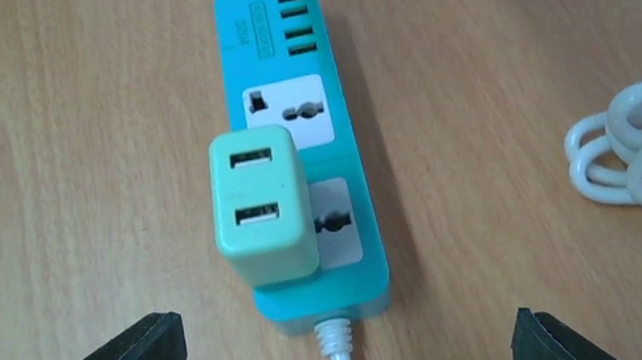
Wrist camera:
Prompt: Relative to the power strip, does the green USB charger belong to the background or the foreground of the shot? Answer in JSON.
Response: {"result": "the foreground"}

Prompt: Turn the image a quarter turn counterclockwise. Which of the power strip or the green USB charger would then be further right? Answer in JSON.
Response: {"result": "the green USB charger"}

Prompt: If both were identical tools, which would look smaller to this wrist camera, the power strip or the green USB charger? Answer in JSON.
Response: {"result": "the power strip"}

